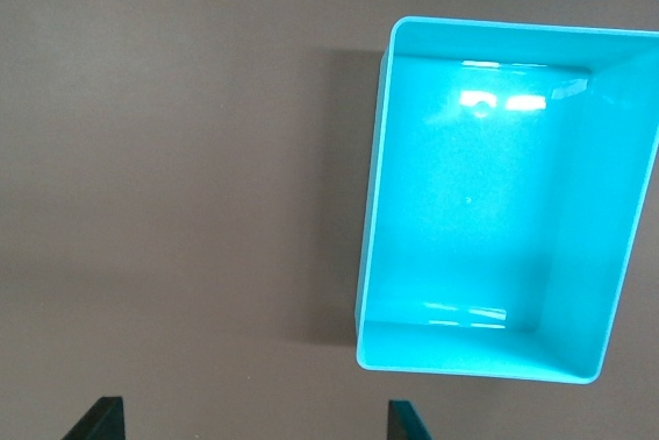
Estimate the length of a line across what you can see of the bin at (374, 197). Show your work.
Actual size ≈ 31.6 cm
Edges: (496, 377), (520, 24)
Size in pixels = √((520 - 496)² + (377 - 24)²) = 354 px
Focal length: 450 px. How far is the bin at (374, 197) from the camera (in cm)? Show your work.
Depth = focal length × actual size / size in pixels = 450 × 31.6 / 354 = 40.2 cm
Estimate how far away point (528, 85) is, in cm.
47.0
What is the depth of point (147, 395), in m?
0.568
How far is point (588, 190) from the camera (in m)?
0.457
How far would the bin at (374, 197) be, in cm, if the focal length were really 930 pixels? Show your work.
Depth = focal length × actual size / size in pixels = 930 × 31.6 / 354 = 83.0 cm
